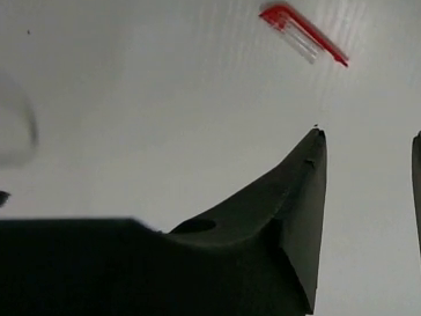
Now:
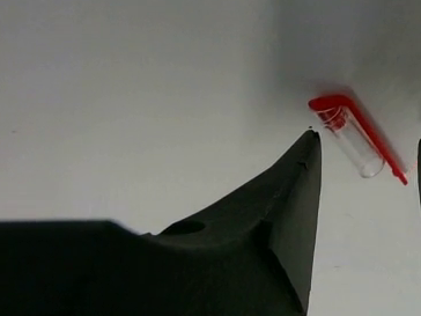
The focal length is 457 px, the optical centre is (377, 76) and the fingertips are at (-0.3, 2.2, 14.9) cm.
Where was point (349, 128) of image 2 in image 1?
[291, 27]
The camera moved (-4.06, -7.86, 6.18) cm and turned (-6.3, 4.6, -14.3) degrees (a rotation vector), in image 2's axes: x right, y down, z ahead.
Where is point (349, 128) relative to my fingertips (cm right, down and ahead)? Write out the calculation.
Same point in image 1: (291, 27)
Lens distortion: small
Corrected for the turn = (291, 27) rotated by (6.3, -4.6, 14.3) degrees = (272, -51)
Parallax in y = -51 − 128 = -179 px
Pixels from centre = -51 − 76 = -127 px
Depth = (focal length × move down − pixels from centre × move ahead) ÷ parallax = (457 × (-7.86) − (-127) × 6.18) ÷ (-179) = (-3592.02 − (-784.86)) ÷ (-179) = -2807.16 ÷ (-179) = 15.7 cm
Right of the camera = (x − centre x) × depth ÷ focal length = (349 − 377) × 15.7 ÷ 457 = -1.0 cm
Down from the camera = (y − centre y) × depth ÷ focal length = (128 − 76) × 15.7 ÷ 457 = 1.8 cm
Offset = (right, down, depth) − fingertips = (-1.0, 1.8, 15.7) − (-0.3, 2.2, 14.9) = (-0.7, -0.4, 0.8) cm
Between the fingers? maybe
